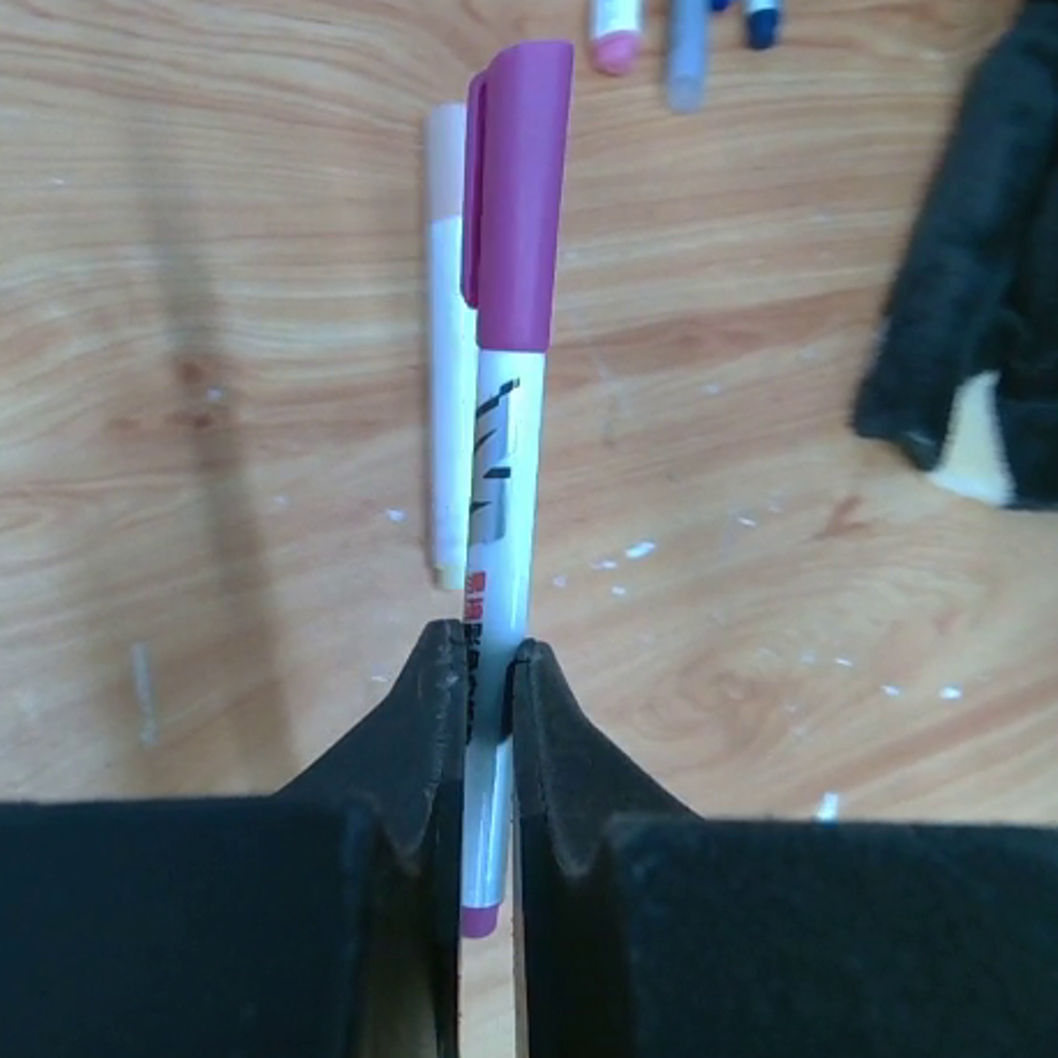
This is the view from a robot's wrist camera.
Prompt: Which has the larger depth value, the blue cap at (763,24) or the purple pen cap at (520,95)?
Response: the blue cap

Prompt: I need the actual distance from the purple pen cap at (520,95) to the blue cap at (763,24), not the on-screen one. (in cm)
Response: around 19.8cm

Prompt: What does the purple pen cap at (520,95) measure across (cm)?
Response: around 1.4cm

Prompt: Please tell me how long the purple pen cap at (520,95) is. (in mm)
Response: around 40mm

